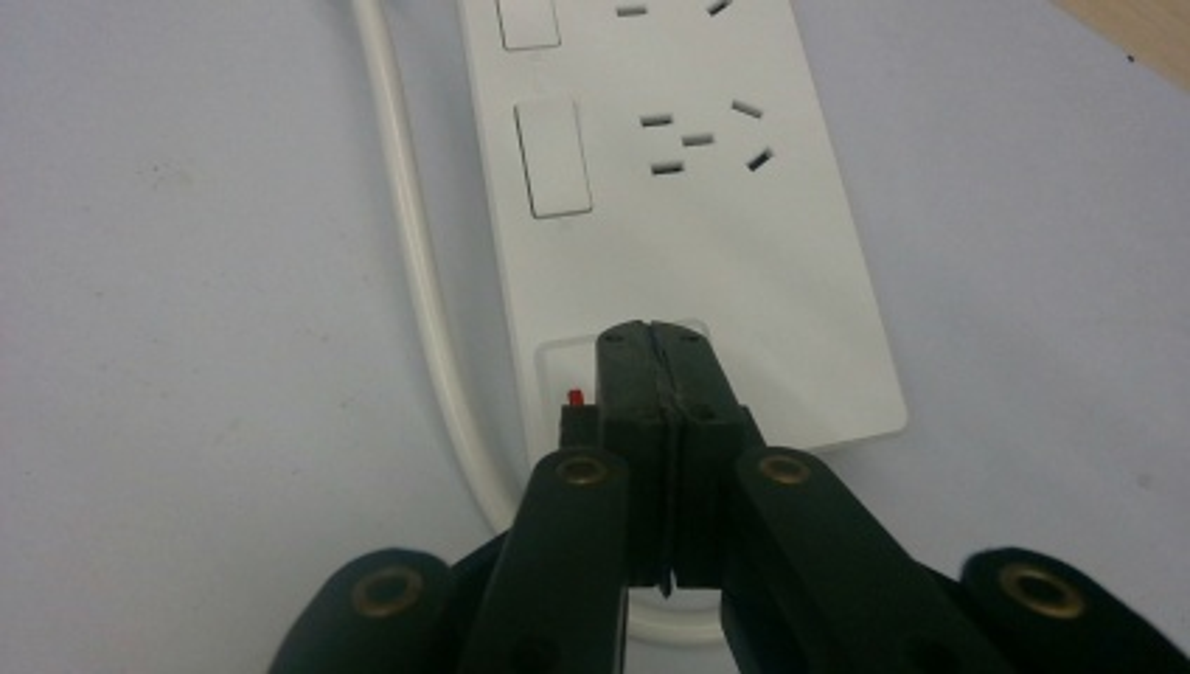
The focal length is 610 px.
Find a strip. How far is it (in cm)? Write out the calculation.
Position in the image: (703, 254)
Opposite edges: (494, 246), (844, 192)
Apparent size = √((844 - 494)² + (246 - 192)²) = 354 px
Real size ≈ 8.4 cm
Distance = focal length · real size / apparent size = 610 · 8.4 / 354 = 14.5 cm
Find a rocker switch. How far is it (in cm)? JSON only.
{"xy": [554, 158], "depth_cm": 14.1}
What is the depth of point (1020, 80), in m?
0.190
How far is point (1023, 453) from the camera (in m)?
0.162
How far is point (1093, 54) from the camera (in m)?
0.195
